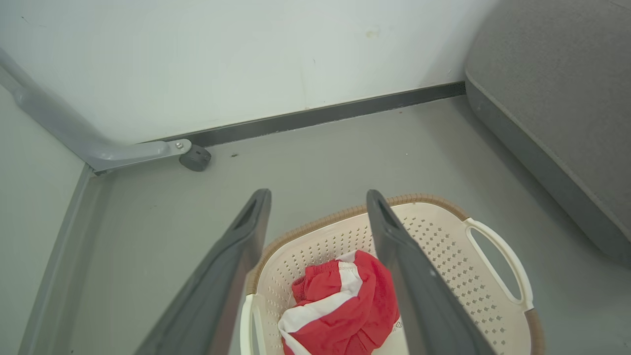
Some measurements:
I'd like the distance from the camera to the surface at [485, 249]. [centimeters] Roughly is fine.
45 centimeters
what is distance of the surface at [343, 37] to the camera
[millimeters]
484 millimeters
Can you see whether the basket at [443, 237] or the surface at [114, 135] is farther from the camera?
the surface at [114, 135]
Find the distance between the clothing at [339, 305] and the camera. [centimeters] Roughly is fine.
34 centimeters
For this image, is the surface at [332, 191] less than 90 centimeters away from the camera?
yes
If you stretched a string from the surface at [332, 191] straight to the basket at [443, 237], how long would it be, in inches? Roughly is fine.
10 inches
